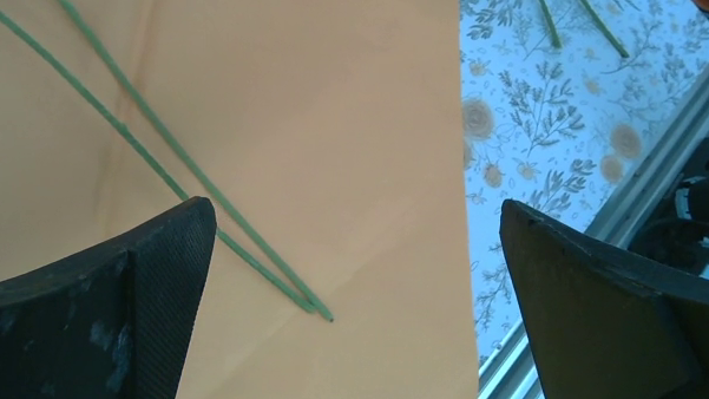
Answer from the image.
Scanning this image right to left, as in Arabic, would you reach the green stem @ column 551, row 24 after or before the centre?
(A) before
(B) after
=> A
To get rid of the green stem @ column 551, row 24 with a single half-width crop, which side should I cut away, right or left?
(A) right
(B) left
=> A
